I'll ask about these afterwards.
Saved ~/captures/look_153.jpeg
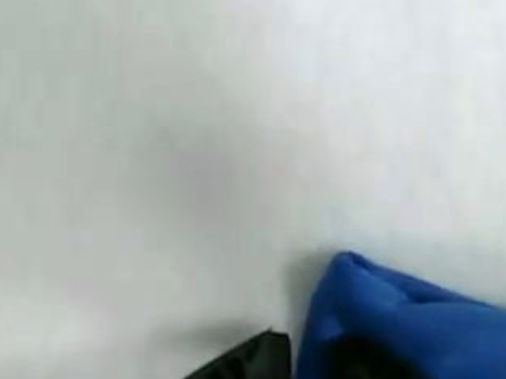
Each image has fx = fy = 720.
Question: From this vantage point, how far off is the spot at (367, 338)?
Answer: Somewhere near 124 mm.

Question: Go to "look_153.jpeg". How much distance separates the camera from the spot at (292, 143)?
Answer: Around 121 mm.

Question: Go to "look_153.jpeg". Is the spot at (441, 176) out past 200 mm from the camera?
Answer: no

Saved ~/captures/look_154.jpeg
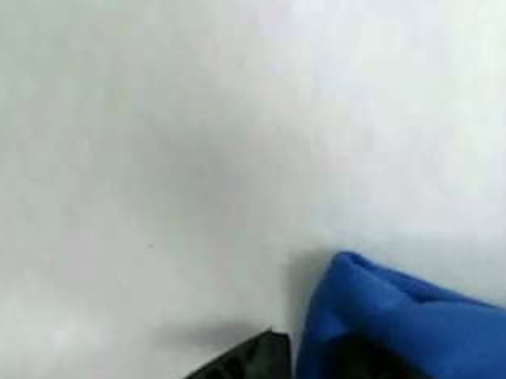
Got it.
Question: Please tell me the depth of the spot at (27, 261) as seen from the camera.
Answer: I'd say 126 mm.

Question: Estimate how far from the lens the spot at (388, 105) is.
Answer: Approximately 120 mm.

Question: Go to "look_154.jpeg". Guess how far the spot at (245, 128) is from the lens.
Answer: It's roughly 121 mm from the lens.

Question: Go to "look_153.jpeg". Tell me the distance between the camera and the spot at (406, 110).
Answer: About 120 mm from the camera.

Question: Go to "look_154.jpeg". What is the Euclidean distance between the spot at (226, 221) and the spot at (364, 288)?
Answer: About 26 mm.

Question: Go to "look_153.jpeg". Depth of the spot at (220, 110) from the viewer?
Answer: Depth: 121 mm.

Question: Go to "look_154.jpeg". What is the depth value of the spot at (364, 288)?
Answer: The depth is 119 mm.

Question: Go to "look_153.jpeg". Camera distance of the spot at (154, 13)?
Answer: I'd say 119 mm.

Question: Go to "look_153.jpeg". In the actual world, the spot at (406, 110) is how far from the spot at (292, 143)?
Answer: Around 20 mm, point to point.

